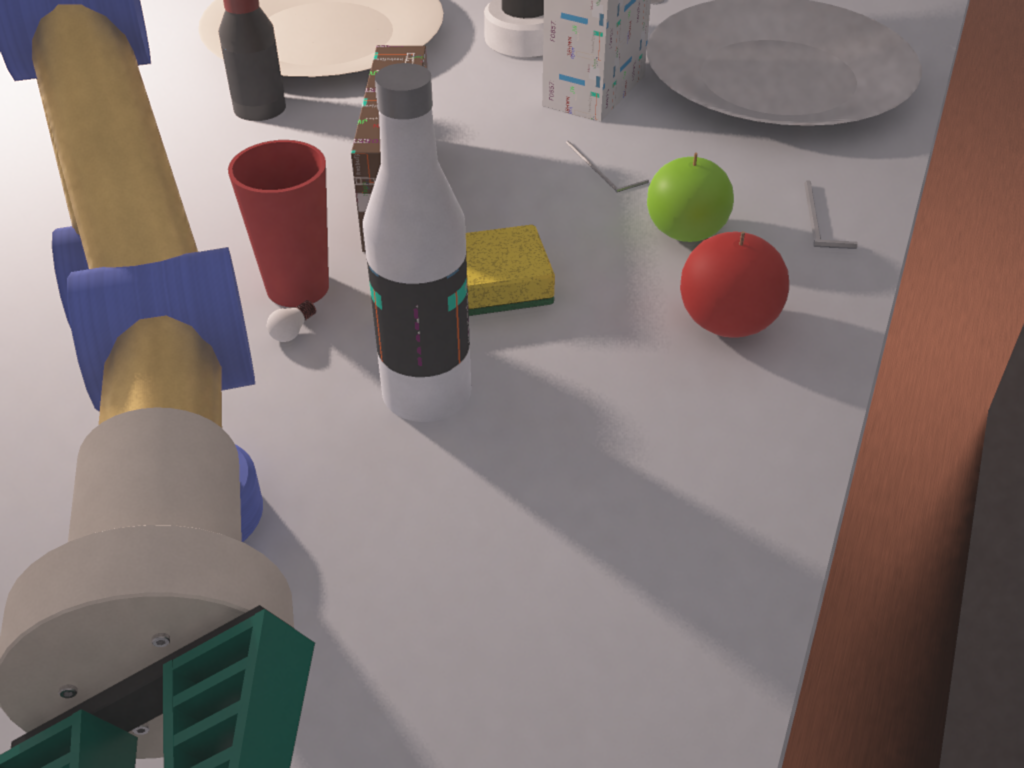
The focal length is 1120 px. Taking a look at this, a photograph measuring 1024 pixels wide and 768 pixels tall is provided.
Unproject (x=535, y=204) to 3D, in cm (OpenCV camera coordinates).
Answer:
(1.9, -14.6, 91.4)

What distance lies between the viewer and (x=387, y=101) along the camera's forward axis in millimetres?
593

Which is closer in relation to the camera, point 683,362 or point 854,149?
point 683,362

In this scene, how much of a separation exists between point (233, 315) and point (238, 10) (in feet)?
2.017

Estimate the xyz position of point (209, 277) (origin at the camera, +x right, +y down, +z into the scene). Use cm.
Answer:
(-11.4, -4.0, 42.2)

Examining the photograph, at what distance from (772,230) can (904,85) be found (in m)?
0.244

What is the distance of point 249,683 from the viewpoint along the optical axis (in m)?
0.291

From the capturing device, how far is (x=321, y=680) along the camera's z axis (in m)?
0.595

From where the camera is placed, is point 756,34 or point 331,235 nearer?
point 331,235

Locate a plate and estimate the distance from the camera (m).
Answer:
(334, 31), 1.129 m

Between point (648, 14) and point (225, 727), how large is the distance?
2.853ft

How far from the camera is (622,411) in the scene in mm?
741

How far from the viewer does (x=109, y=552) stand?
30.9 centimetres

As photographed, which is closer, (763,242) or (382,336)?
(382,336)

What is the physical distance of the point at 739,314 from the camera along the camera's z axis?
75.3 cm

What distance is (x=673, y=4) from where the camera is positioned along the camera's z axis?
3.873 feet

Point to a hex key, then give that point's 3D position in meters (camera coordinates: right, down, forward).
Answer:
[816,225], at (0.240, -0.125, 0.883)

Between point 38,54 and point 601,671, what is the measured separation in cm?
40.5

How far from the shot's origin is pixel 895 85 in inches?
40.16
